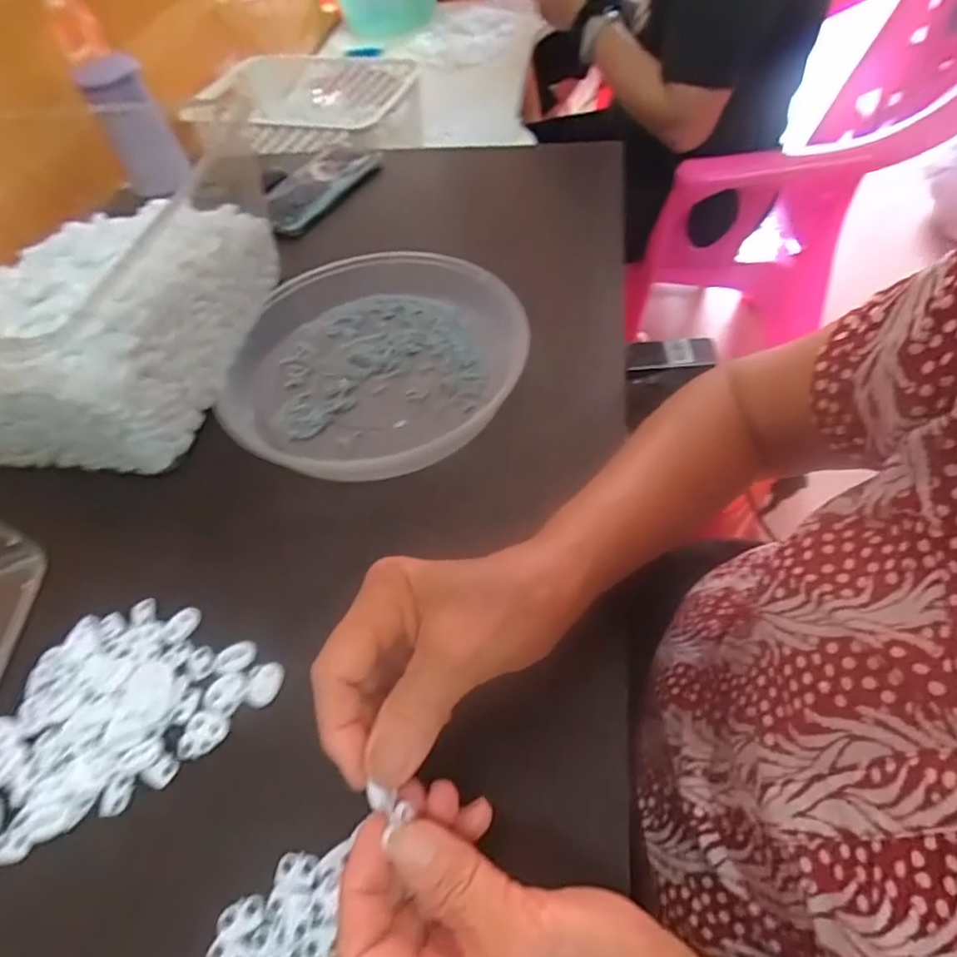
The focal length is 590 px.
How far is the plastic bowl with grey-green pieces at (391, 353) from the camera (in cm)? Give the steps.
Edge pixels: (231, 366), (525, 366)
True span: about 23.0 cm
Apparent span = 525 - 231 = 294 px
Depth = focal length * true span / apparent span = 590 * 23.0 / 294 = 46.2 cm
